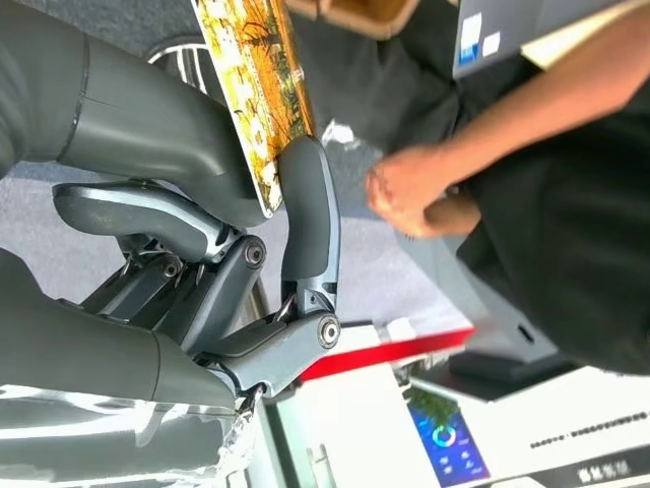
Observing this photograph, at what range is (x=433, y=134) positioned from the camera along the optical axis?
613mm

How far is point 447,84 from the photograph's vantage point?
58.2cm

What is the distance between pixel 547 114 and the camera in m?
0.48

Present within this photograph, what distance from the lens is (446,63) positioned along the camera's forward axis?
0.57 m

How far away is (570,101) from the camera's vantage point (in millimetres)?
466

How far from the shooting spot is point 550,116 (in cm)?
47.8

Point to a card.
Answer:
[257,94]

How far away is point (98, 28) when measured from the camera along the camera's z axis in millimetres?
1017

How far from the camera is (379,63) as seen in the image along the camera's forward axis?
1.829ft
